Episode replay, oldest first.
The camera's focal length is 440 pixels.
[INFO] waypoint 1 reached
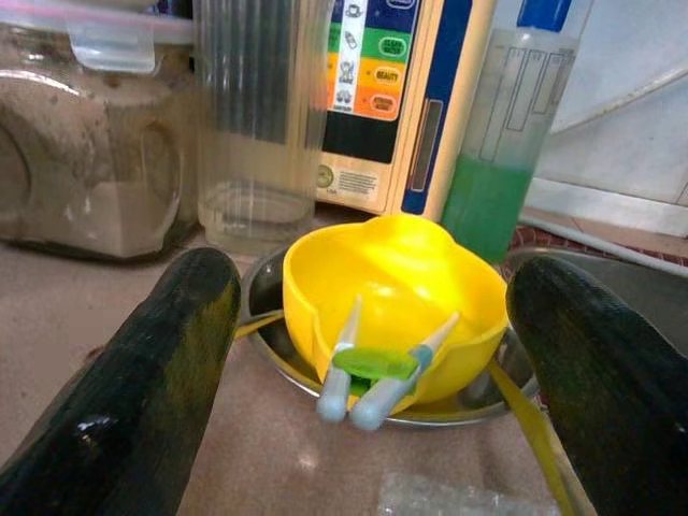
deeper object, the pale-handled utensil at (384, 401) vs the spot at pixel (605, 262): The spot at pixel (605, 262).
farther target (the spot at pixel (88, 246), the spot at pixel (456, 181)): The spot at pixel (456, 181).
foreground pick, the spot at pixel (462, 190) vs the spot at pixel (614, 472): The spot at pixel (614, 472).
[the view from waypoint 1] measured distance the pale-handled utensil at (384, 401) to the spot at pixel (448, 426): 7.2 centimetres.
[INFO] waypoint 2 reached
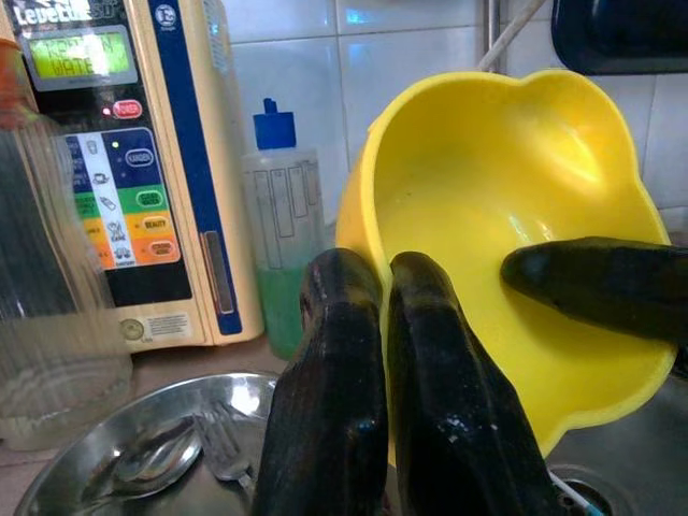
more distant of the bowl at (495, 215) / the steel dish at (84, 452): The steel dish.
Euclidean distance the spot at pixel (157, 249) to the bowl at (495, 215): 24.8 centimetres.
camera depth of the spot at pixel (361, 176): 10.5 centimetres.
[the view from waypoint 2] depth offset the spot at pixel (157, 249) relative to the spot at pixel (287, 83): -15.1 centimetres.
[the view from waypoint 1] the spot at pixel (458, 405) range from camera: 18.3 centimetres.
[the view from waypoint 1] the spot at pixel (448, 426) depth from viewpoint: 16.1 centimetres.
